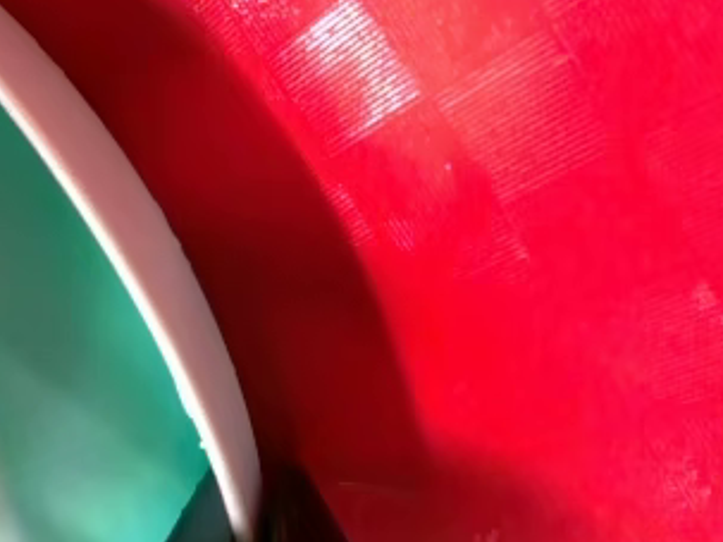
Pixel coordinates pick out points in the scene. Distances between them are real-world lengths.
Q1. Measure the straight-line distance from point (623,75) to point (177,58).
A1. 1.7 inches

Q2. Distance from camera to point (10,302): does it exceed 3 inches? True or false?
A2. true

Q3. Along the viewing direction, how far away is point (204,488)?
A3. 3.3 inches

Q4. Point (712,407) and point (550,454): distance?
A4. 0.7 inches

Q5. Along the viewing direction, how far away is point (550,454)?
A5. 3.4 inches

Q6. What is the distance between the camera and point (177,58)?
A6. 3.2 inches

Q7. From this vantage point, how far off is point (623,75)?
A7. 2.7 inches

